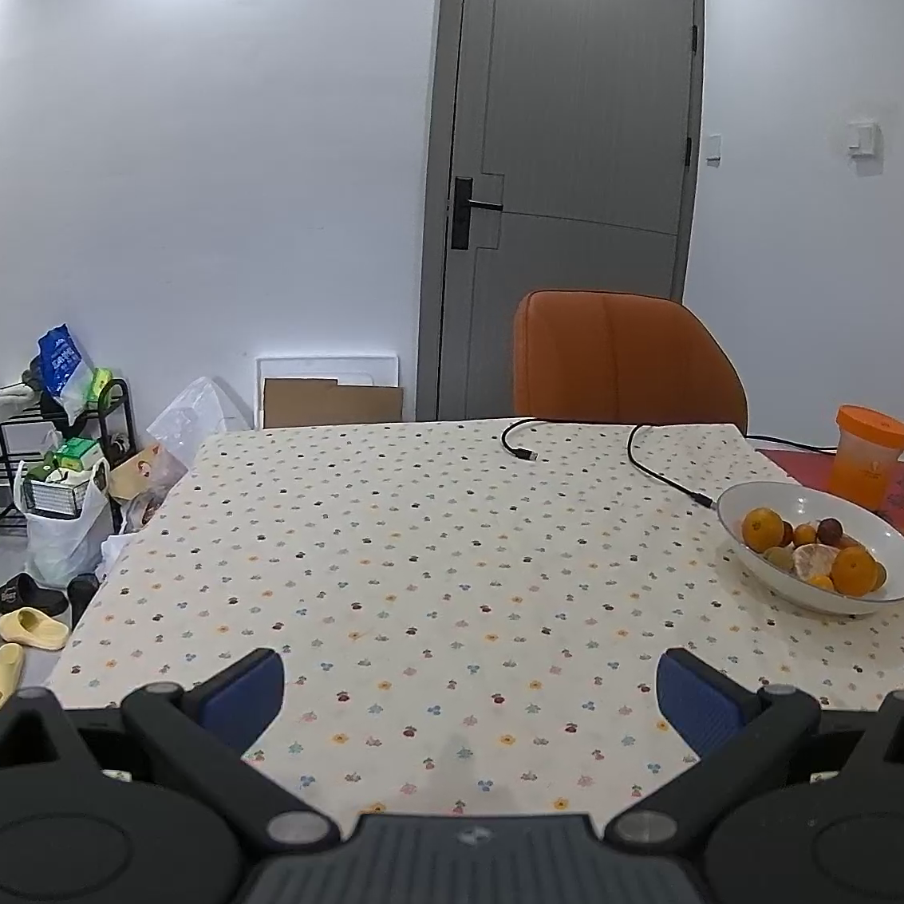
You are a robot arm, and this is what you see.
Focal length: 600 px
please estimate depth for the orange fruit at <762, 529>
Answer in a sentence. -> The depth is 460 millimeters.
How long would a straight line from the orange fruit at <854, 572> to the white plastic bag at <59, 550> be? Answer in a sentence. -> That's roughly 1837 millimeters.
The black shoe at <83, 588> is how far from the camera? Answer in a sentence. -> It's 1411 millimeters away.
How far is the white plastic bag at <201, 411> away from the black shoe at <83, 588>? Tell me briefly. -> Approximately 624 millimeters.
